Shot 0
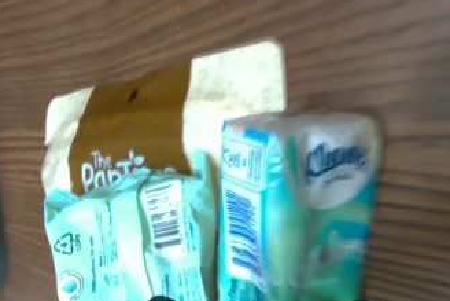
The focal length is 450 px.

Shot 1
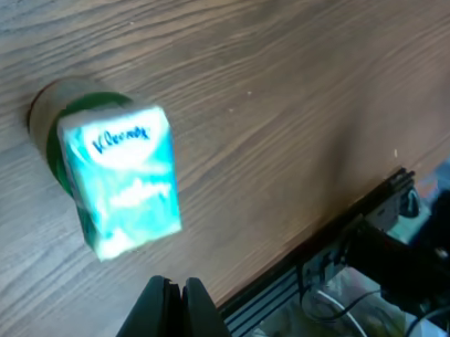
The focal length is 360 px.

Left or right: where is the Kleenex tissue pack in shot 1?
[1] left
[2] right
1
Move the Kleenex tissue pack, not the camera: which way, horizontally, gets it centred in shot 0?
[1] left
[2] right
1
